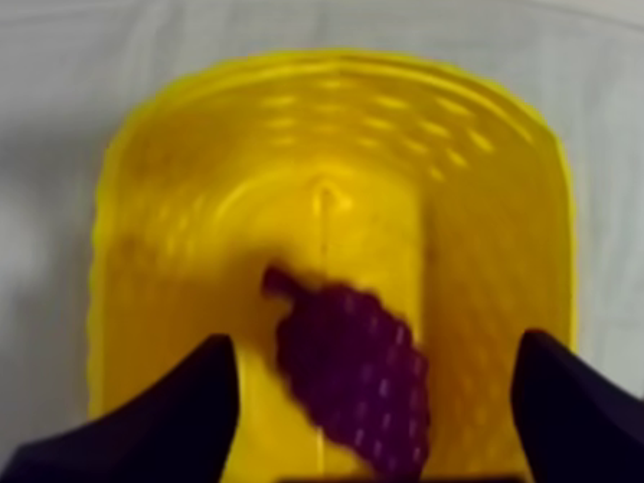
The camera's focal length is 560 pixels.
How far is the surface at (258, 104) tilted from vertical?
Approximately 3 deg
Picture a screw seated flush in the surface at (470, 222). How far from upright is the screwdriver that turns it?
Approximately 76 deg
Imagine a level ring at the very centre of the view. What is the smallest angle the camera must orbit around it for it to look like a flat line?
Approximately 83 deg
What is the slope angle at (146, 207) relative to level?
Approximately 85 deg
